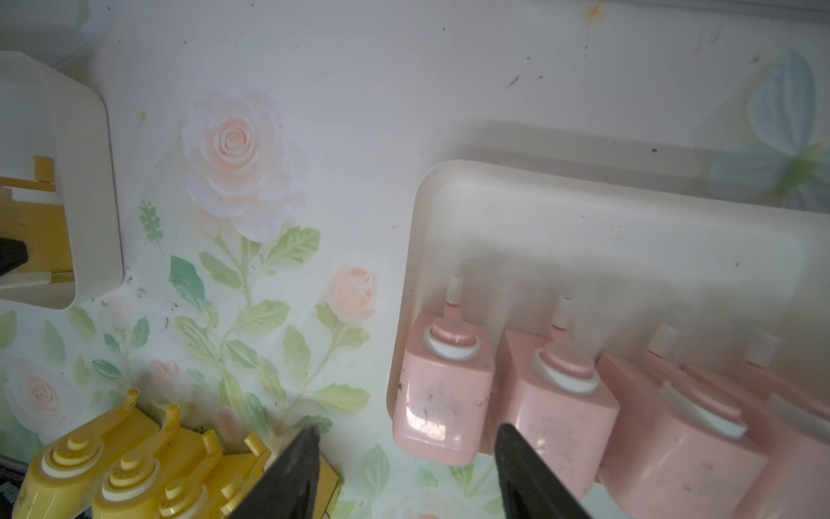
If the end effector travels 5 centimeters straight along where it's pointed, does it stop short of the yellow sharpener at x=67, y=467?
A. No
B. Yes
B.
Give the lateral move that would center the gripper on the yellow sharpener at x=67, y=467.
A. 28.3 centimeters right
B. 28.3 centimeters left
B.
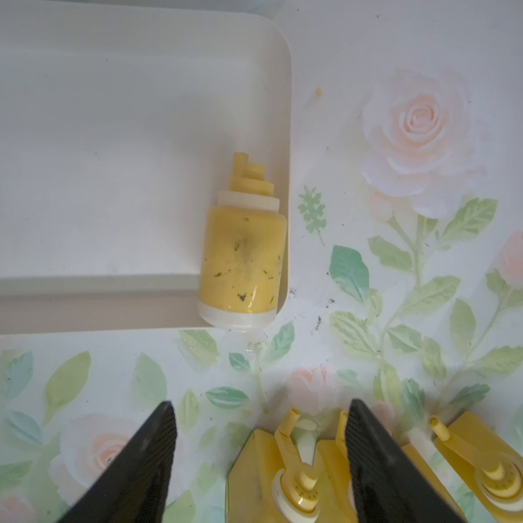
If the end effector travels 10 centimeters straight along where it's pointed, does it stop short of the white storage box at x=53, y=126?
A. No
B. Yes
B.
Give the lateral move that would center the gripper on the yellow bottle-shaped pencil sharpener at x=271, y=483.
0.5 centimeters right
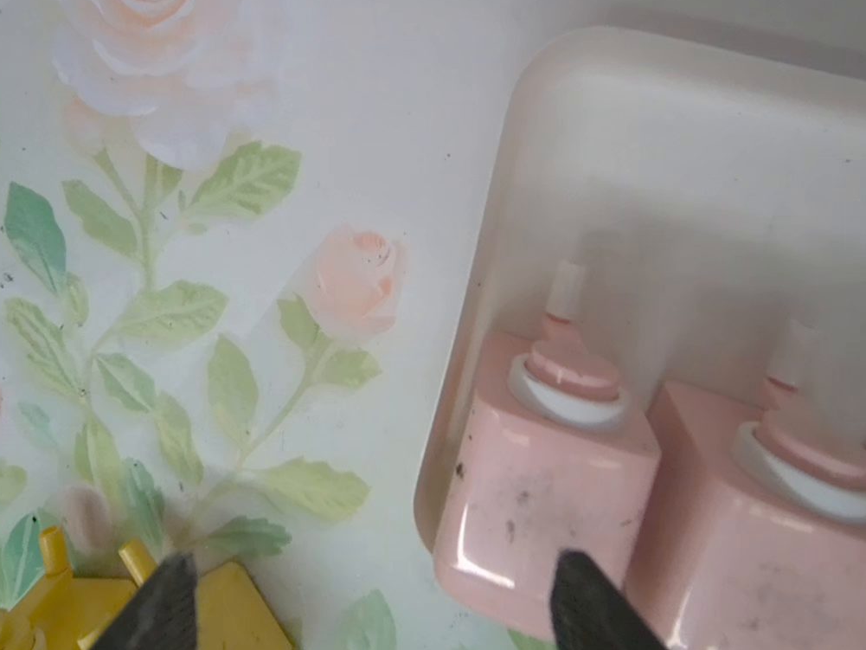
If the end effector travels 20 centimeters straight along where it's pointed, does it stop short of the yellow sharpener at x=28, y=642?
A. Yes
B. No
B.
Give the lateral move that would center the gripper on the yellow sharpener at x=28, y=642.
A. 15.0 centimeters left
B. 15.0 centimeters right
A.
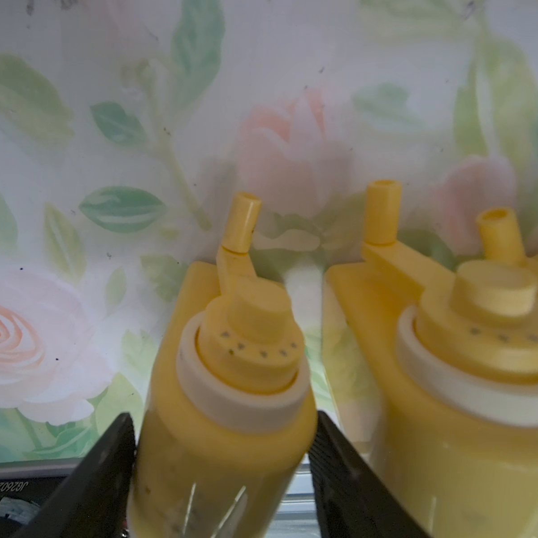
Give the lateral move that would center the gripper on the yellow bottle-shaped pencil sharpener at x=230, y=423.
0.1 centimeters right
